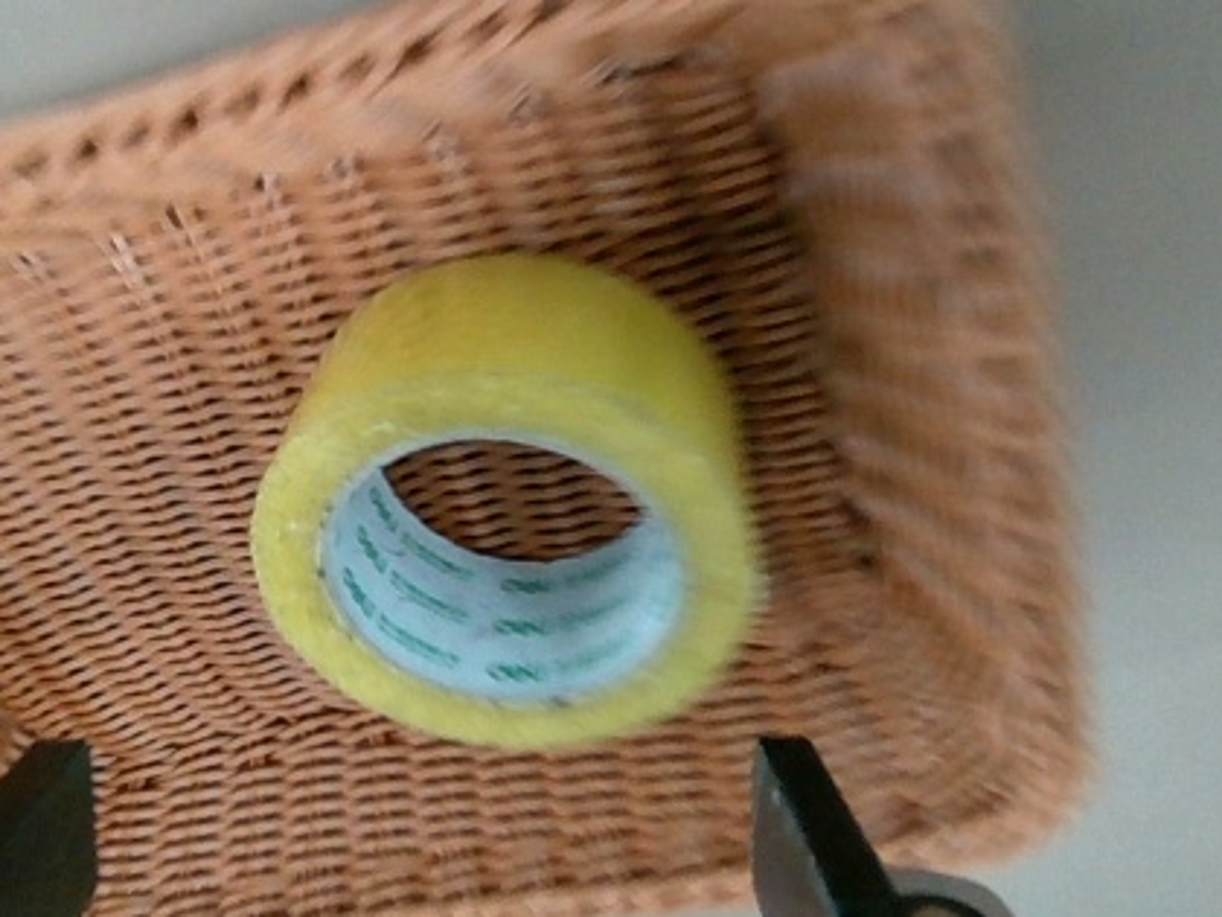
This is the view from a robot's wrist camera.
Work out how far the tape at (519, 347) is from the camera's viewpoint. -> 22.8cm
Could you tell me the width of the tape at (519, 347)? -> 10.7cm
